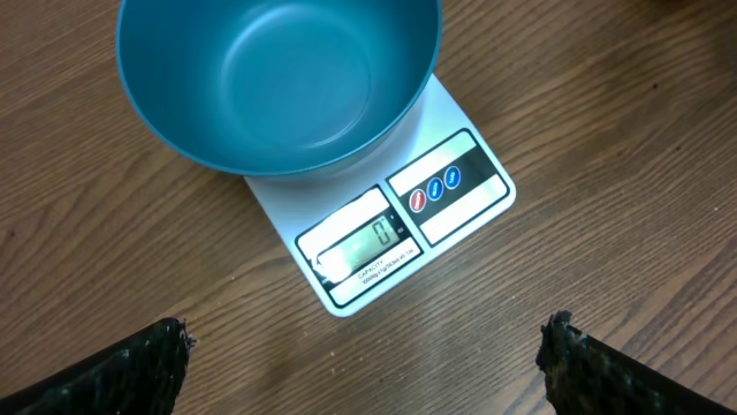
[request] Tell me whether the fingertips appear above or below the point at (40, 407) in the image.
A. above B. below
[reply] A
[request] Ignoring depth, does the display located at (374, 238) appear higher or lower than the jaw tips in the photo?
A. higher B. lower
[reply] A
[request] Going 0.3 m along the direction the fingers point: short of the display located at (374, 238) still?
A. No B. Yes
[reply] A
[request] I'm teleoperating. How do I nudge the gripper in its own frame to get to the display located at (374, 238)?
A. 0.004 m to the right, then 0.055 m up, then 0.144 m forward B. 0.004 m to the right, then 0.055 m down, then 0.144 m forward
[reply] B
